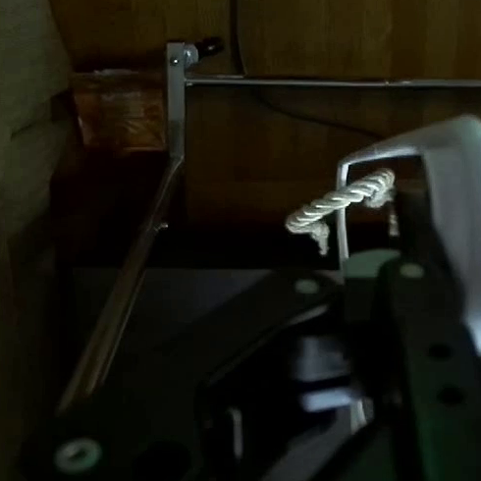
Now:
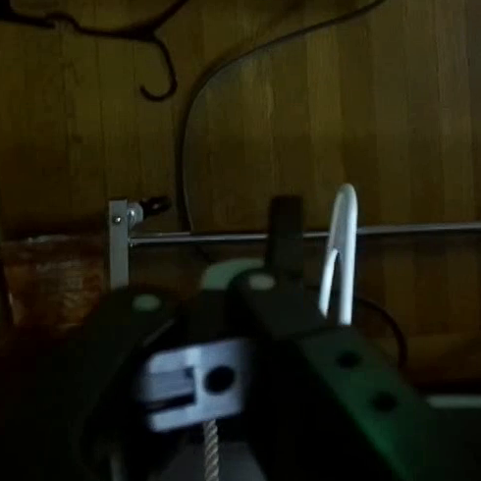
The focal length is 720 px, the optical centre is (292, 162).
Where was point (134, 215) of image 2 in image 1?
[190, 56]
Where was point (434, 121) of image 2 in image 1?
out of view
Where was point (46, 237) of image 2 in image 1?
[110, 70]
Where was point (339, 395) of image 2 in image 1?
on the gripper
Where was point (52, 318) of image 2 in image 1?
[117, 141]
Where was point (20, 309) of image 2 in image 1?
[89, 131]
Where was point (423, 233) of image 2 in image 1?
[463, 86]
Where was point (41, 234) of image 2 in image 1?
[106, 66]
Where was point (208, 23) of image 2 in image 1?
out of view
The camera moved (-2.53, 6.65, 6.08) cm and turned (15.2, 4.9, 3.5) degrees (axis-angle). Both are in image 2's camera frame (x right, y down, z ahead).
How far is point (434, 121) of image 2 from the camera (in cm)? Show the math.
Same point in image 1: out of view, so can't triangulate
Depth ~ 113.2 cm
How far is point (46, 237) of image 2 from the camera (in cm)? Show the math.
Same point in image 1: (110, 70)
Lens distortion: small
Without the rotation = (110, 70) rotated by (-15.2, -4.9, -3.5) degrees = (42, 276)
Shift in y = 276 - 237 = 39 px
Pixels from centre = 276 - 162 = 114 px
Depth = (focal length * move down - pixels from centre * move ahead) / shift = (720 * 6.65 - 114 * 6.08) / 39 = (4788 - 693.12) / 39 = 4094.88 / 39 = 105.0 cm
